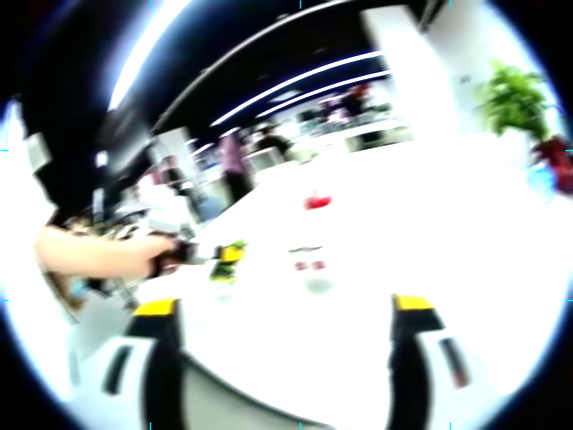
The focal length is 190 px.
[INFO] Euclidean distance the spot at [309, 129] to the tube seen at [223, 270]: 511.3 centimetres
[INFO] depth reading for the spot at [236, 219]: 73.1 centimetres
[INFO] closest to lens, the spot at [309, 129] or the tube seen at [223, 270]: the tube seen at [223, 270]
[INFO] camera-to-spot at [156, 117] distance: 309.5 centimetres
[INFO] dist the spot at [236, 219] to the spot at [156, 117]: 420.7 centimetres
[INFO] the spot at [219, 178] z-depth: 353.5 centimetres
